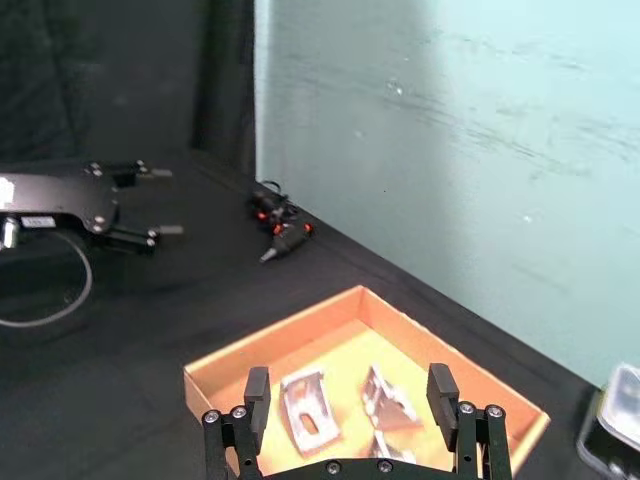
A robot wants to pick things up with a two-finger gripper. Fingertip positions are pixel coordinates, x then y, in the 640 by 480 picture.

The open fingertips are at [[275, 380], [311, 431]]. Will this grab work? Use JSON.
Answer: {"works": true}

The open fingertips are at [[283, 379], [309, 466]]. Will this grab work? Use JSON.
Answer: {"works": true}

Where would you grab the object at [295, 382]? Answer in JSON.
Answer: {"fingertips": [[249, 415], [351, 395]]}

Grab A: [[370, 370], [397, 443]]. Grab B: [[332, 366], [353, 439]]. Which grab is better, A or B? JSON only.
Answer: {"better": "A", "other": "misses"}

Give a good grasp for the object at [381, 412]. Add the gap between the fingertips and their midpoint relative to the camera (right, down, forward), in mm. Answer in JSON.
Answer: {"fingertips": [[359, 376], [401, 436]], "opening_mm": 61, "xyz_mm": [48, 132, 317]}

